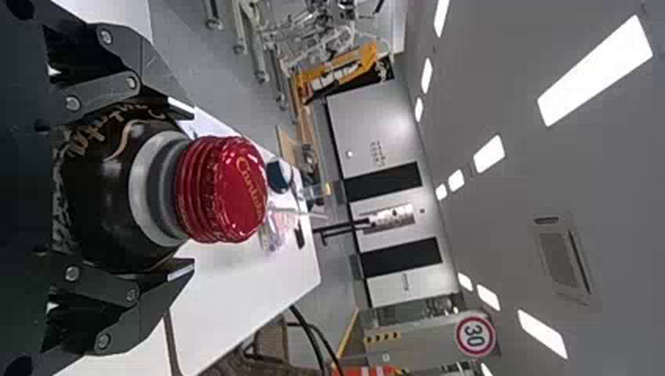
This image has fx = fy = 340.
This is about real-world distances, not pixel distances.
Q: What's the length of the vector from the spot at (563, 271) to the spot at (615, 97)?
A: 6.1 feet
Q: What's the depth of the spot at (574, 66) in this frame?
A: 8.5 feet
Q: Estimate the camera's range to the spot at (265, 101).
A: 13.2 feet
Q: Which object, the spot at (501, 259) or the spot at (615, 97), has more distance to the camera?
A: the spot at (501, 259)
